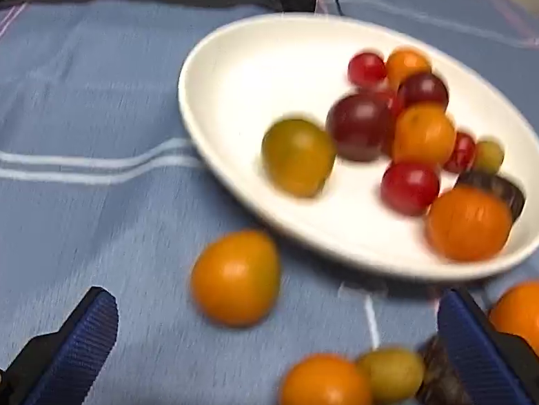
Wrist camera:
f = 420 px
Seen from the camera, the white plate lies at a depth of 29.9 cm.
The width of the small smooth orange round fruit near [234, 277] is 3.7 cm.
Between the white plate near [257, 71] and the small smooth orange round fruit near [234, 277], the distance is 18.0 cm.
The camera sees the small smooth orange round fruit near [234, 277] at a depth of 16.1 cm.
